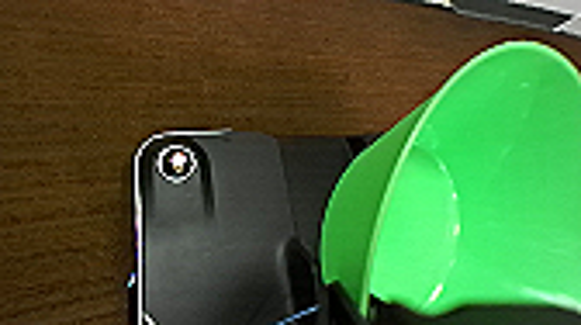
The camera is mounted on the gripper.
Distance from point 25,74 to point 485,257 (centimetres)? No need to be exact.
Around 83 centimetres, point to point.
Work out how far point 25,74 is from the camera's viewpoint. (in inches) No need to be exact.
Roughly 25 inches from the viewpoint.
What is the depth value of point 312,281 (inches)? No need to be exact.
Maybe 18 inches.
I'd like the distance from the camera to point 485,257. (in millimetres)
It's roughly 177 millimetres from the lens.
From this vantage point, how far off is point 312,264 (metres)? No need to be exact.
Maybe 0.48 metres.
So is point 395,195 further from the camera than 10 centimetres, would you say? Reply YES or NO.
YES
